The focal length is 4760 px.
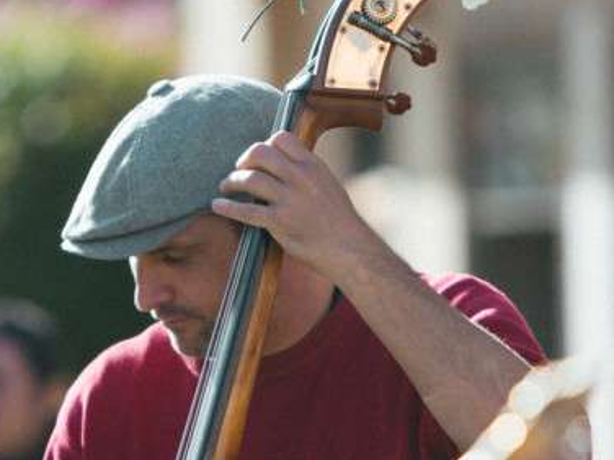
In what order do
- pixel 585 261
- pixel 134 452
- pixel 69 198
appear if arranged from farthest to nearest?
1. pixel 69 198
2. pixel 585 261
3. pixel 134 452

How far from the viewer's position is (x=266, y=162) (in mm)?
4857

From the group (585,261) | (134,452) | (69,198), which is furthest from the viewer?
(69,198)

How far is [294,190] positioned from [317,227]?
0.15 ft

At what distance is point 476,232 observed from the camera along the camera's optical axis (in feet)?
59.5

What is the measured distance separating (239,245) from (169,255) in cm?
14

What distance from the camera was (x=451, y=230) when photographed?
18143 millimetres

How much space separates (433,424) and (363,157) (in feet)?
46.7

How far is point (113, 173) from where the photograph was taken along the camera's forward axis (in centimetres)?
526

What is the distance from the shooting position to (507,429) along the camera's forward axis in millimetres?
3248

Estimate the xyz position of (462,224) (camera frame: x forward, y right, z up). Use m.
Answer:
(18.07, 0.59, 0.02)

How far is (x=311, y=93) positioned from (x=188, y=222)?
20cm

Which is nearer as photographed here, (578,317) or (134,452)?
(134,452)

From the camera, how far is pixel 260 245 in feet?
16.4

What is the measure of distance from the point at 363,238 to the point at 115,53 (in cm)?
2441

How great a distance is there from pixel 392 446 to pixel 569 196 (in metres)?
11.8

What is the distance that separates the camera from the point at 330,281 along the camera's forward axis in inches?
205

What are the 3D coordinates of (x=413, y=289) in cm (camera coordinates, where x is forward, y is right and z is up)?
(484, 11, -6)

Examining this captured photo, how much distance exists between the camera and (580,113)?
54.8 feet

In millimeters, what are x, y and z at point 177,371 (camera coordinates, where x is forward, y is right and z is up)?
(5687, -155, -169)

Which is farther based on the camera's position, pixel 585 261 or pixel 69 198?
pixel 69 198

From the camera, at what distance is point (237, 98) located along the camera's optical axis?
17.7ft
